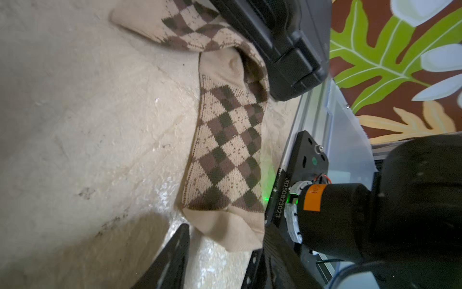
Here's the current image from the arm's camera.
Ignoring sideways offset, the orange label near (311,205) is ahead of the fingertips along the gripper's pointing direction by 4.5 centimetres.
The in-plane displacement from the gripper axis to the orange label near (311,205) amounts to 7.5 centimetres right and 2.7 centimetres down.
